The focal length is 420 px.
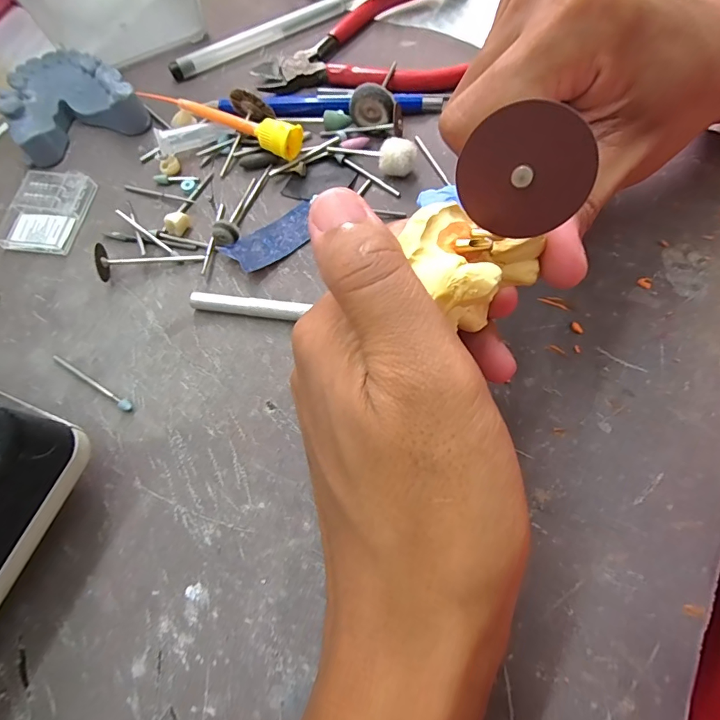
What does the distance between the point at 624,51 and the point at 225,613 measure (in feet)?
0.712

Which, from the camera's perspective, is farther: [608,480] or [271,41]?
[271,41]

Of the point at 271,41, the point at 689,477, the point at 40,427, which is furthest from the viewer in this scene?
the point at 271,41

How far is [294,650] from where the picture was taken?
0.144 m

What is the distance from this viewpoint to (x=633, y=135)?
0.138 metres

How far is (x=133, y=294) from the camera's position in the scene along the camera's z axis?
0.199m

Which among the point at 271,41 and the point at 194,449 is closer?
the point at 194,449

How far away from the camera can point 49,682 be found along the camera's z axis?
141 millimetres

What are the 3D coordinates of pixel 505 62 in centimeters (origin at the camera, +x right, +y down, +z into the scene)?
(4.4, -9.0, 12.9)

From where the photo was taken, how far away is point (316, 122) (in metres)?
0.231

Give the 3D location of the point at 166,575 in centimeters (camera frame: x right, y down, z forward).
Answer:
(-7.0, 7.8, 15.3)

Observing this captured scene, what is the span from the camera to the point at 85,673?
0.143 m

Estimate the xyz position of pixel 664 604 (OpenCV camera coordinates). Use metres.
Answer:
(0.105, 0.084, 0.147)

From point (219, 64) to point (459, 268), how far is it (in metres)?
0.239

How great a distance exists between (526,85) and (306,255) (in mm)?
112

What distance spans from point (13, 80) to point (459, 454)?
29.6cm

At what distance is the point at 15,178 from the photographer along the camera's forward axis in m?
0.225

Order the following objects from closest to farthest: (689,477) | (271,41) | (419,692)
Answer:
(419,692)
(689,477)
(271,41)

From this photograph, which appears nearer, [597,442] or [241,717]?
[241,717]

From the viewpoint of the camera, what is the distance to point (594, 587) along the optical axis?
14.9 cm

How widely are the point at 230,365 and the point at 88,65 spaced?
18.5 centimetres

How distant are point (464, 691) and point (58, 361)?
194 millimetres

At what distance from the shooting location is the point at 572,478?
0.536 feet
